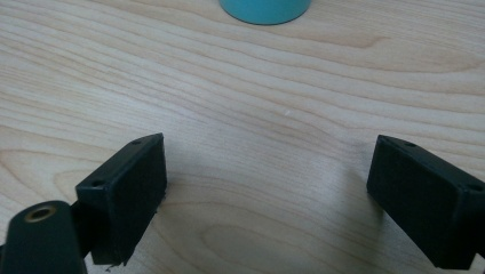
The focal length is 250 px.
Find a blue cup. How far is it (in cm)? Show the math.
Location: (256, 11)
Edge pixels: (227, 12), (303, 12)
Span in the image = 303 − 227 = 76 px
Actual span ≈ 4.4 cm
Distance from the camera = focal length × actual span ÷ span in the image = 250 × 4.4 ÷ 76 = 14.5 cm
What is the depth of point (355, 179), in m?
0.100
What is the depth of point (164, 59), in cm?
13.1
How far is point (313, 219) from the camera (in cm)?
9.3
